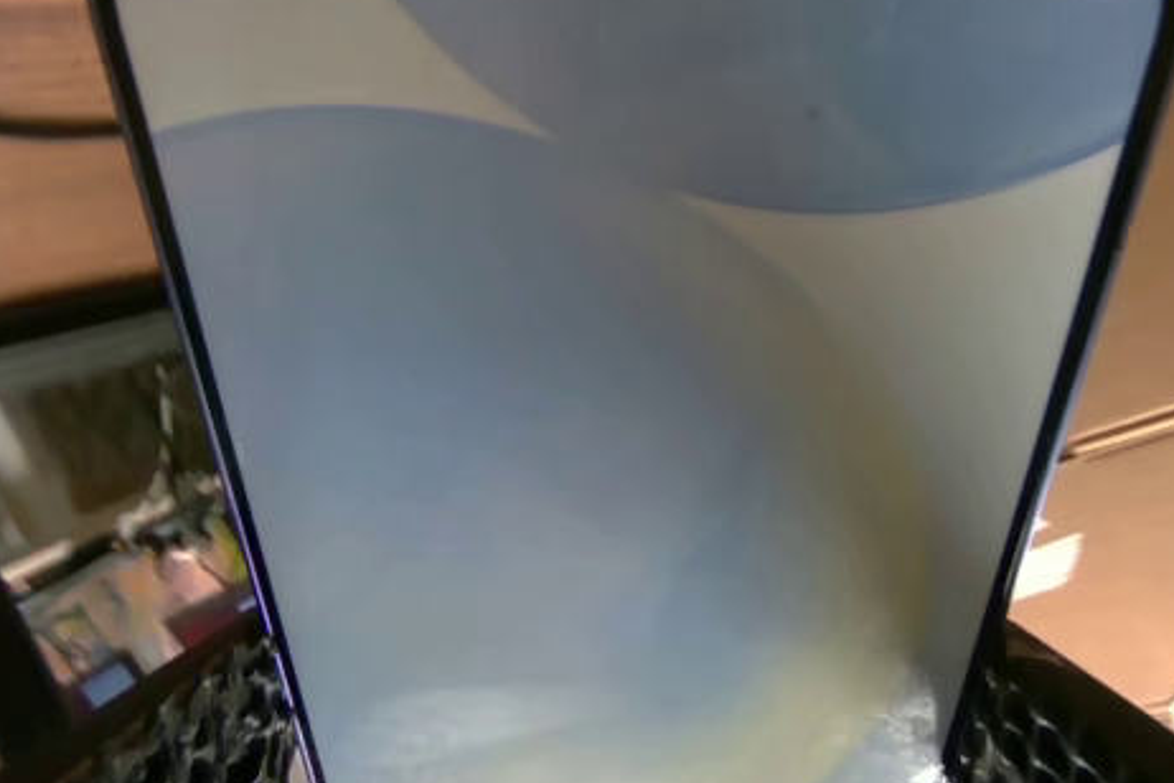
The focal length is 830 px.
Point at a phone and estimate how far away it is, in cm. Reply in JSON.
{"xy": [636, 181], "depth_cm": 6.1}
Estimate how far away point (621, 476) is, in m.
0.07
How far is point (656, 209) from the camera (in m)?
0.06
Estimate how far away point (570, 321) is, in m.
0.07
